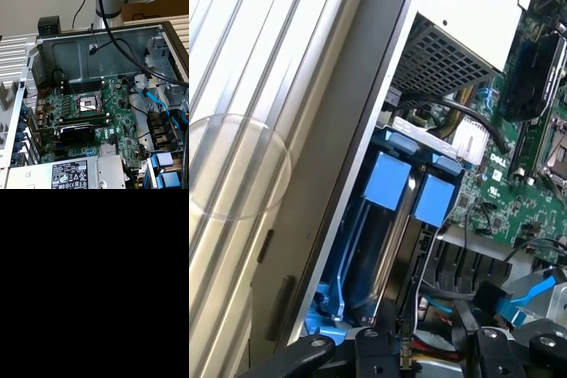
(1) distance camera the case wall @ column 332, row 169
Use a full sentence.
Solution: Seen from the camera, the case wall @ column 332, row 169 lies at a depth of 15.7 cm.
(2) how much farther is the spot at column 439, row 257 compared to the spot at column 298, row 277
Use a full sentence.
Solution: From the camera, the spot at column 439, row 257 is more distant than the spot at column 298, row 277 by 10.9 cm.
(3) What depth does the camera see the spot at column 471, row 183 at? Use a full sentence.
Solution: The depth of the spot at column 471, row 183 is 35.4 cm.
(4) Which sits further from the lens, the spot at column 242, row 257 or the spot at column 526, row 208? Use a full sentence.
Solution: Comparing the spot at column 526, row 208 with the spot at column 242, row 257, the object at greater depth is the spot at column 526, row 208.
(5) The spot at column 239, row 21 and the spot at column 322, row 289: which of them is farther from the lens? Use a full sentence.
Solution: Comparing the spot at column 239, row 21 with the spot at column 322, row 289, the object at greater depth is the spot at column 239, row 21.
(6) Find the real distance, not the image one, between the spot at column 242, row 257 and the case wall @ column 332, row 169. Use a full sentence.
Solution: Between the spot at column 242, row 257 and the case wall @ column 332, row 169, the distance is 18.1 cm.
